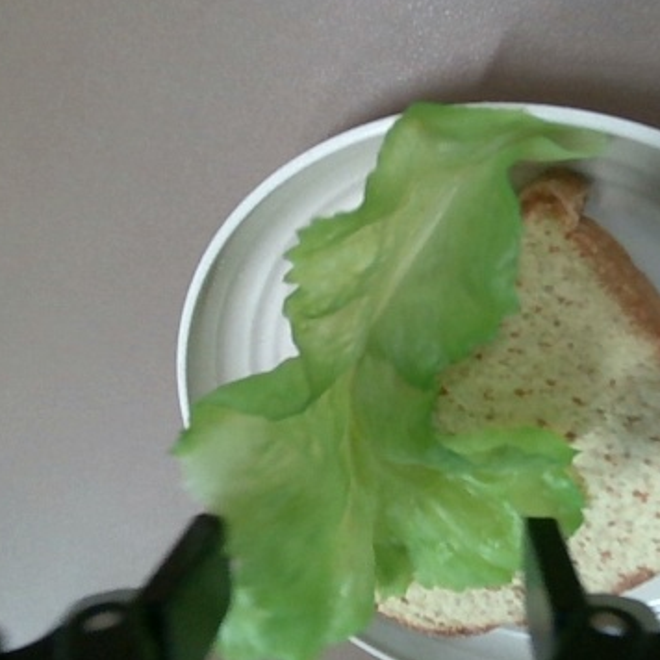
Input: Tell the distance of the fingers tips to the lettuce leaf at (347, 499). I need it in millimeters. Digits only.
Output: 17
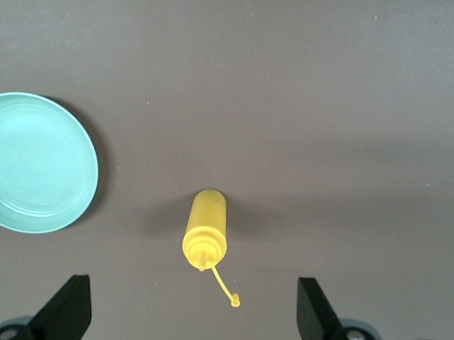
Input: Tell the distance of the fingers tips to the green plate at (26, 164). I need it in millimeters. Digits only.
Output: 427
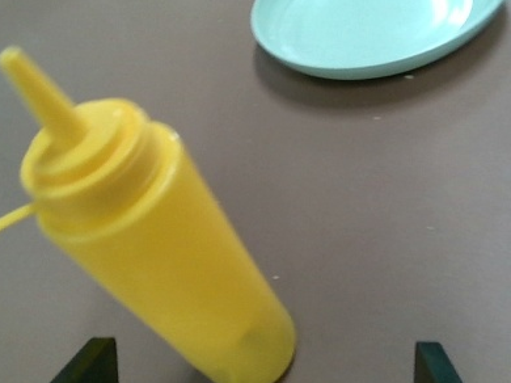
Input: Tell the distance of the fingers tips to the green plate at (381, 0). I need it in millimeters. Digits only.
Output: 320
